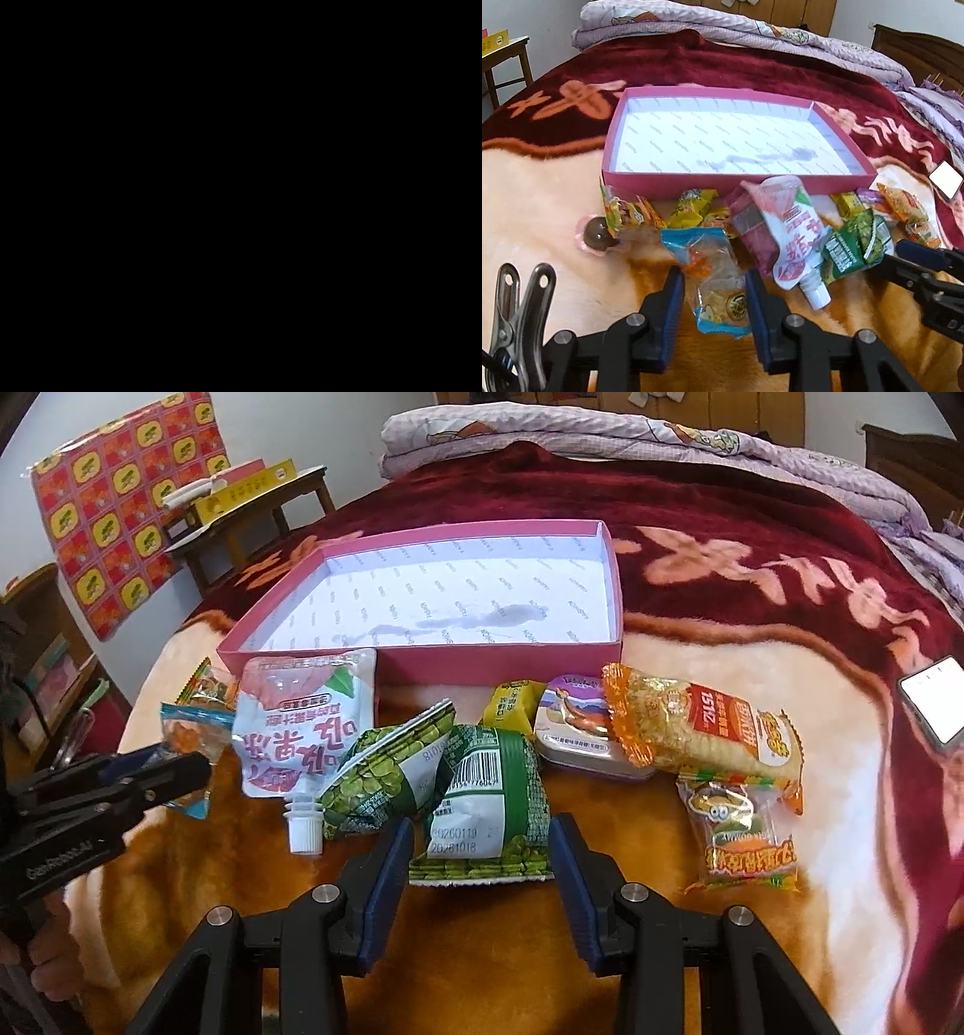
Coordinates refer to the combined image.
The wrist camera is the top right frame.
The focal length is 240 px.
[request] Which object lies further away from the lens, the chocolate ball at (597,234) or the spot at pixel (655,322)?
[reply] The chocolate ball at (597,234) is deeper.
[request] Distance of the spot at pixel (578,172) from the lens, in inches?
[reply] Around 8.1 in.
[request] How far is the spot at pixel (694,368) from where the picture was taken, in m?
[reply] I'd estimate 0.112 m.
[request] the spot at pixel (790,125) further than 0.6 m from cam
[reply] No.
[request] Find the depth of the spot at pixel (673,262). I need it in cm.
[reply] Looks like 16.1 cm.
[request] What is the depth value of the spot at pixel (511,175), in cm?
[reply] I'd say 18.9 cm.
